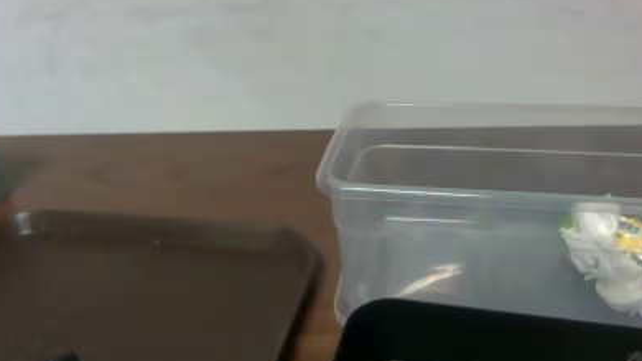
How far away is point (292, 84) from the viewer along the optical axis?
606 millimetres

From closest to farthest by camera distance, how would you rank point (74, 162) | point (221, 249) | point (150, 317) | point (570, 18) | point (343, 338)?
point (343, 338) < point (150, 317) < point (221, 249) < point (570, 18) < point (74, 162)

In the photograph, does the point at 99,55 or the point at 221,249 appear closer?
the point at 221,249

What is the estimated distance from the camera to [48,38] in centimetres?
61.7

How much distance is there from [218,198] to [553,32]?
376 millimetres

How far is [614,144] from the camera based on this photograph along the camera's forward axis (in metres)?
0.36

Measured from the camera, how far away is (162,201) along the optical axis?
50.4 centimetres

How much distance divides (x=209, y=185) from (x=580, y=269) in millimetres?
345

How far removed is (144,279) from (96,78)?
327 mm

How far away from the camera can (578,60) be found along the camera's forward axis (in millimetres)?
551

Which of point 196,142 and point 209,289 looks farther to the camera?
point 196,142

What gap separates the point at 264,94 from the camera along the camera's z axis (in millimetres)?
615

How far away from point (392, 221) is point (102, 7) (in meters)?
0.46

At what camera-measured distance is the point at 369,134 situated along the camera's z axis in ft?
1.28

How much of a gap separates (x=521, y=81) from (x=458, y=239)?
0.33 meters

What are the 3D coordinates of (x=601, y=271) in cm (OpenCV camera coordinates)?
(16.7, 5.4, 30.8)

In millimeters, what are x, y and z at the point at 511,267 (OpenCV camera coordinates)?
(114, 52, 312)

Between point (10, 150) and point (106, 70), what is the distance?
0.15m

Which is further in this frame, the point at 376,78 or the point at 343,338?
the point at 376,78

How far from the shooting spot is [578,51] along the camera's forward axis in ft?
1.80

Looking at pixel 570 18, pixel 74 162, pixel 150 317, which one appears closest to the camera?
pixel 150 317

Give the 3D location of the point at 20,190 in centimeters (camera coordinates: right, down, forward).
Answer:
(-30.1, 1.0, 54.7)

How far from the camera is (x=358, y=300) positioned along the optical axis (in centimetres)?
34.6
